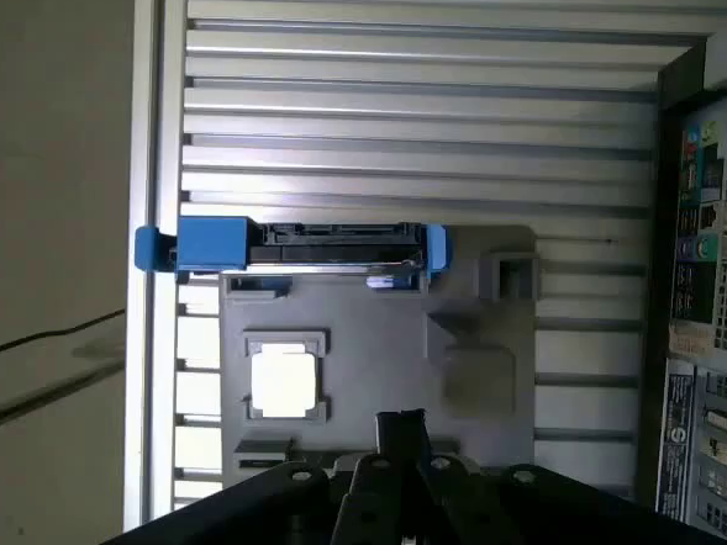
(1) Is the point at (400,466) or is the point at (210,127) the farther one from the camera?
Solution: The point at (210,127), it's more distant.
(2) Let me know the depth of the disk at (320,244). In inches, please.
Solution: 7.5 inches or so.
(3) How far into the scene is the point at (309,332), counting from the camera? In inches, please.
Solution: The camera is 13.0 inches from the point at (309,332).
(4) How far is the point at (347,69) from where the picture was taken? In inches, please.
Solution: Estimated at 13.7 inches.
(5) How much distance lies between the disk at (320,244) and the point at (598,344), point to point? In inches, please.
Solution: The distance is about 10.1 inches.
